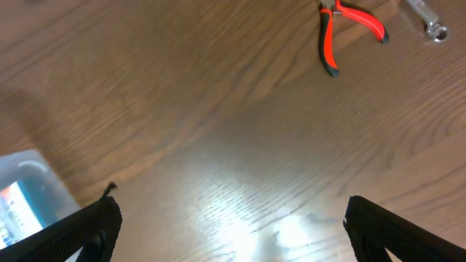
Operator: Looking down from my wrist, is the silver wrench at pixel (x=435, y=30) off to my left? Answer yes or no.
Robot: no
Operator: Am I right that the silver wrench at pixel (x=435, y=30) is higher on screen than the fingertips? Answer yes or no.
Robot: Yes.
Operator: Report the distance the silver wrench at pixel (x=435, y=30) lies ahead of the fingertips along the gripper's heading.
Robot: 23.7 cm from the fingertips.
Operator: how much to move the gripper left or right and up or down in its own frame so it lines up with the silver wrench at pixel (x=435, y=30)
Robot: It's 24.5 cm right and 6.3 cm up.
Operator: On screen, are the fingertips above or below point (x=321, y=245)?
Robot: The fingertips appear above point (x=321, y=245) in the camera image.
